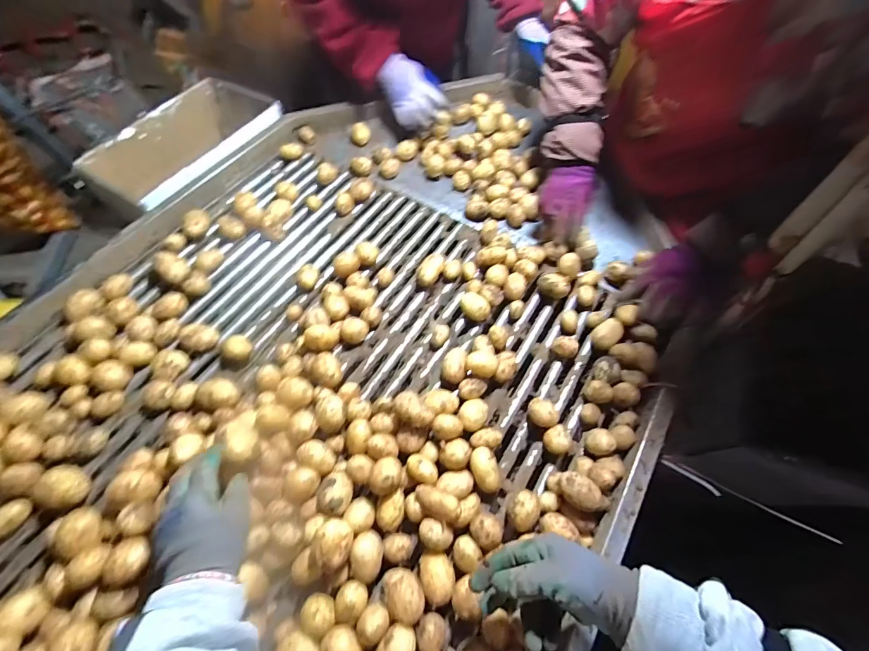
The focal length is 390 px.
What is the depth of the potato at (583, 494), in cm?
52.9
